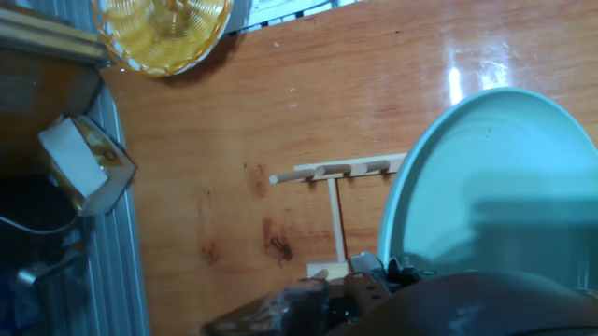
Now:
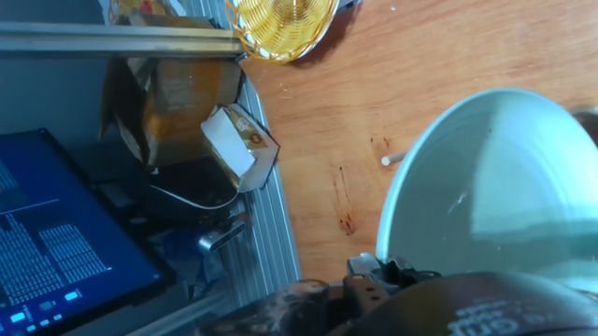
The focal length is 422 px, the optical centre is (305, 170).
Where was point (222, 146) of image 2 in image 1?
[66, 160]
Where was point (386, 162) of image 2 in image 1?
[274, 181]
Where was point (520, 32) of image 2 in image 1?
[385, 82]
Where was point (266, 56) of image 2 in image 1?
[136, 67]
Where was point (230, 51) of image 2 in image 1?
[91, 56]
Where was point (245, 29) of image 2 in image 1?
[112, 36]
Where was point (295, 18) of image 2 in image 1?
[173, 35]
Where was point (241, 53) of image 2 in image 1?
[104, 61]
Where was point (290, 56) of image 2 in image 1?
[165, 71]
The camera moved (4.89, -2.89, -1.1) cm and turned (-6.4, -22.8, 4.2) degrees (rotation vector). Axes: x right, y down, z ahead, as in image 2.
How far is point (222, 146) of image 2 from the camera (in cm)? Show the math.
In image 1: (66, 160)
Lens distortion: small
Corrected for the turn = (66, 160) rotated by (6.4, 22.8, -4.2) degrees = (253, 126)
Shift in x = 253 - 222 = 31 px
Pixels from centre = 253 - 305 = -52 px
Depth = (focal length * move right - pixels from centre * move ahead) / shift = (422 * 4.89 - (-52) * (-1.1)) / 31 = (2063.58 - 57.2) / 31 = 2006.38 / 31 = 64.7 cm
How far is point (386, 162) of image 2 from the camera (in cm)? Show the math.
In image 1: (274, 181)
Lens distortion: small
Corrected for the turn = (274, 181) rotated by (6.4, 22.8, -4.2) degrees = (446, 128)
Shift in x = 446 - 386 = 60 px
Pixels from centre = 446 - 305 = 141 px
Depth = (focal length * move right - pixels from centre * move ahead) / shift = (422 * 4.89 - 141 * (-1.1)) / 60 = (2063.58 - (-155.1)) / 60 = 2218.68 / 60 = 37.0 cm
